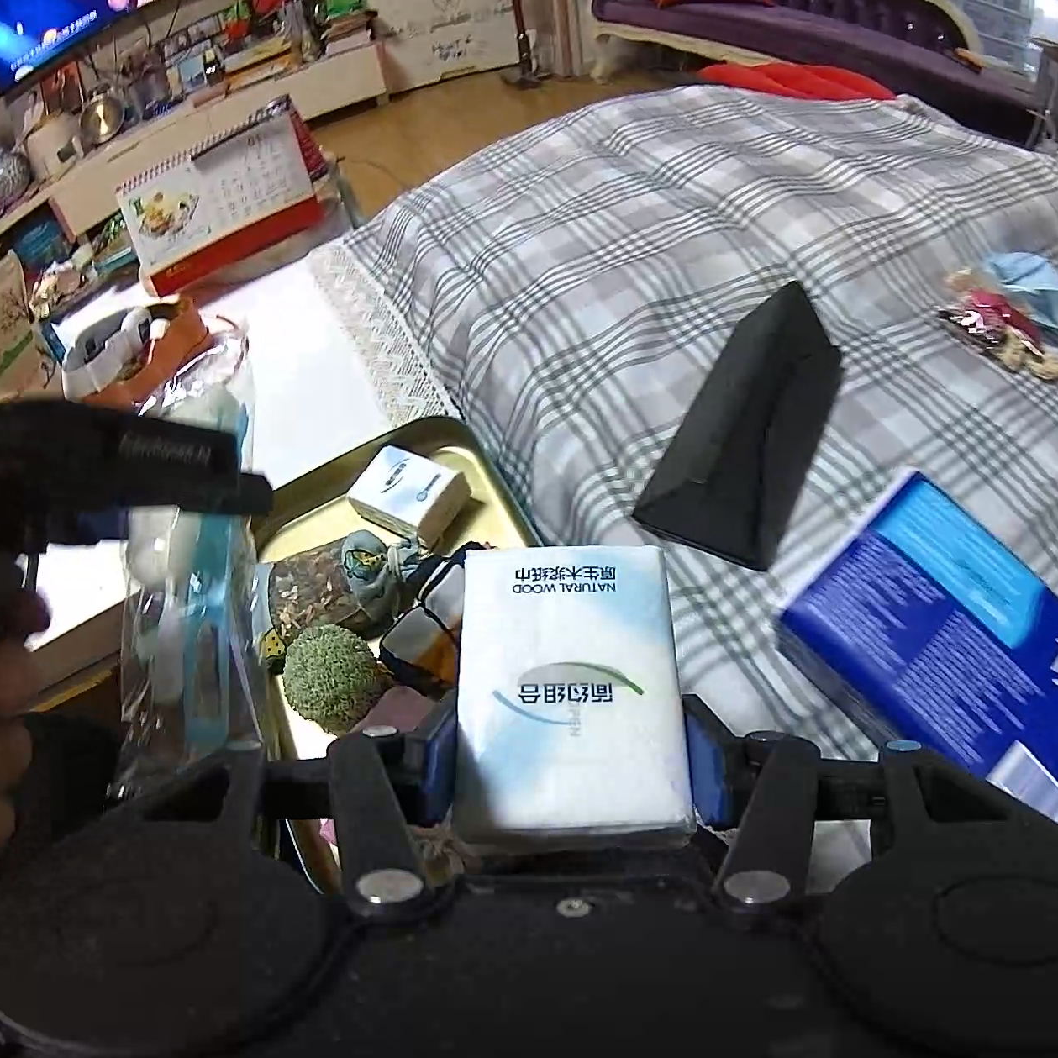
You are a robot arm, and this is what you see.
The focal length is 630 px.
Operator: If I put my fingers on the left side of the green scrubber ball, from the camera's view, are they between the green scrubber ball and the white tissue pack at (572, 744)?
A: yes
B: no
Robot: B
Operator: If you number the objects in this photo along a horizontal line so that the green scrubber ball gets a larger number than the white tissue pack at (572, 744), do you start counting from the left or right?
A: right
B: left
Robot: A
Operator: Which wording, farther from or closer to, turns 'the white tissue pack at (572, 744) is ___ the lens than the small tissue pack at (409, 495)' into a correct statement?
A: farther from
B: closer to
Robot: B
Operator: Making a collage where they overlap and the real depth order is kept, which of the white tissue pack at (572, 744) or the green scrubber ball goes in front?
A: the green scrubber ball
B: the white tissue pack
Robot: B
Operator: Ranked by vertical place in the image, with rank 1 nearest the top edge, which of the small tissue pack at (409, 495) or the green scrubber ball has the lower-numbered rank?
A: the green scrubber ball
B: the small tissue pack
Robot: B
